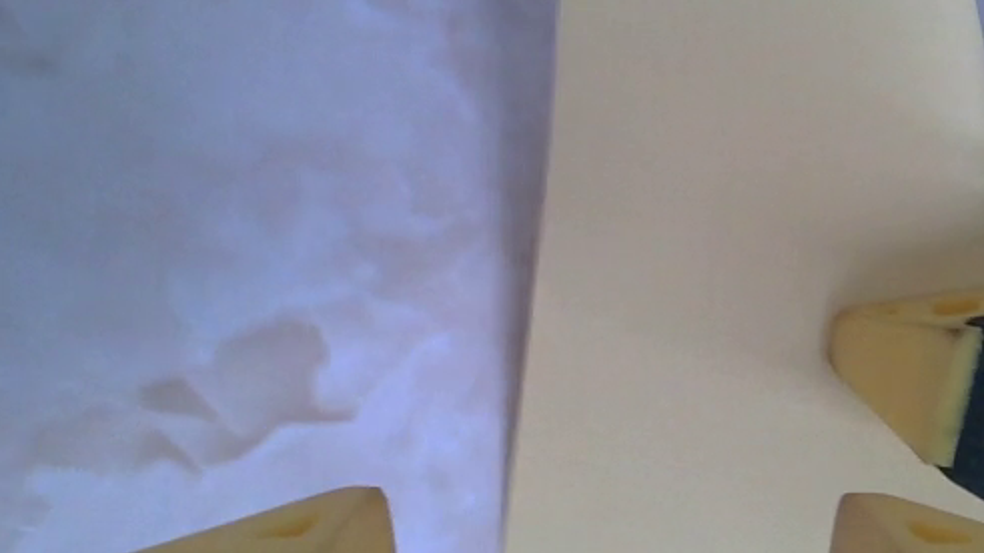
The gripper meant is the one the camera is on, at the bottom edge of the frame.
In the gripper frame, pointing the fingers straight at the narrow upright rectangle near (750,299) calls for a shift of 0.03 metres right and 0.03 metres down.
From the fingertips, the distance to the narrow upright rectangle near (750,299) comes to 0.11 metres.
